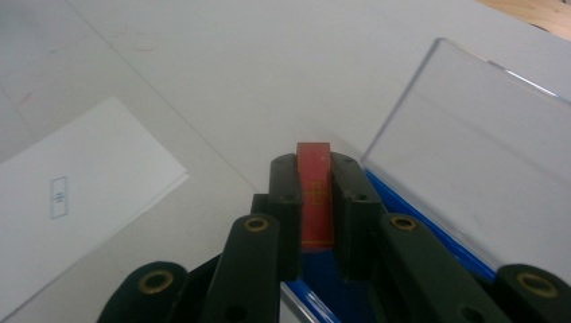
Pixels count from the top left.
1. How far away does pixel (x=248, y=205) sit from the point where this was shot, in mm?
189mm
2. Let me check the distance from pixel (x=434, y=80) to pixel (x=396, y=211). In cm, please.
13.5cm
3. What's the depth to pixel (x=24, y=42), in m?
0.276m
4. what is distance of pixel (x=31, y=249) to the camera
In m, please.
0.177m
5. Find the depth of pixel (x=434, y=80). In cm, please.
24.1cm
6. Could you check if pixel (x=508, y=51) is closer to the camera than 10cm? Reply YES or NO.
NO
